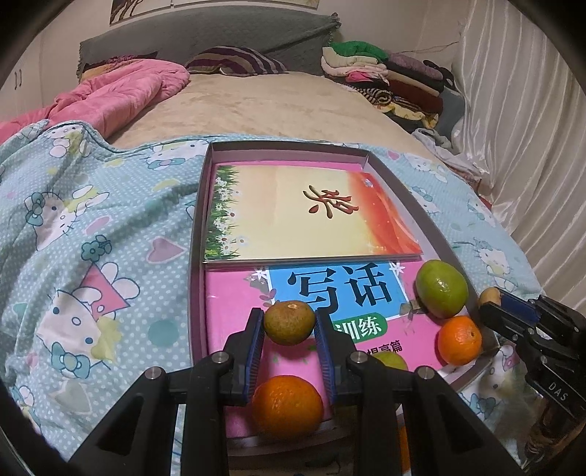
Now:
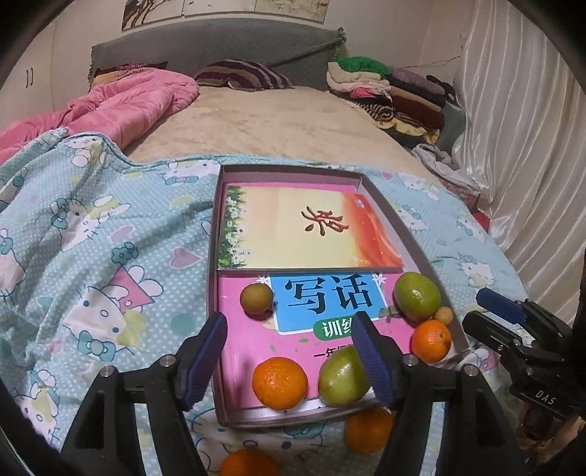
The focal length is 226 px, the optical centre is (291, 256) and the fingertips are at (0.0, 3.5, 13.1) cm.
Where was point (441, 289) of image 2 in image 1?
[467, 279]
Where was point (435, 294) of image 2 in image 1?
[463, 285]
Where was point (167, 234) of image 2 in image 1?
[146, 223]
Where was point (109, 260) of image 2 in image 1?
[79, 258]
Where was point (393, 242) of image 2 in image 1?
[409, 226]
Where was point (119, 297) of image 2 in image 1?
[91, 301]
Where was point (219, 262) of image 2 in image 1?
[206, 254]
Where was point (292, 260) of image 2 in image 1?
[295, 248]
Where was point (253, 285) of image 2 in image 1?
[248, 280]
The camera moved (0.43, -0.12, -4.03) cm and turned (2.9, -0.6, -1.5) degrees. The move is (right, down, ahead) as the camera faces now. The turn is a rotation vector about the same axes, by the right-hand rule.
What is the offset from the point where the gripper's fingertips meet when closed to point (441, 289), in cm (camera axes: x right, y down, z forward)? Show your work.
Same point in image 1: (467, 279)
Lens distortion: too large to triangulate
Estimated depth ≈ 20.3 cm
Right of the camera ≈ 16.3 cm
Down from the camera ≈ 3.6 cm
From the fingertips = (right, down, depth) - fingertips = (16.3, 3.6, 20.3) - (0.0, 3.5, 13.1) = (16.3, 0.1, 7.2) cm
If I closed now, would that point be between the fingertips? no
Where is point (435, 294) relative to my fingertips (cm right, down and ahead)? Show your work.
Same point in image 1: (463, 285)
Lens distortion: too large to triangulate
Estimated depth ≈ 18.5 cm
Right of the camera ≈ 14.1 cm
Down from the camera ≈ 3.7 cm
From the fingertips = (right, down, depth) - fingertips = (14.1, 3.7, 18.5) - (0.0, 3.5, 13.1) = (14.1, 0.2, 5.4) cm
If I closed now, would that point be between the fingertips? no
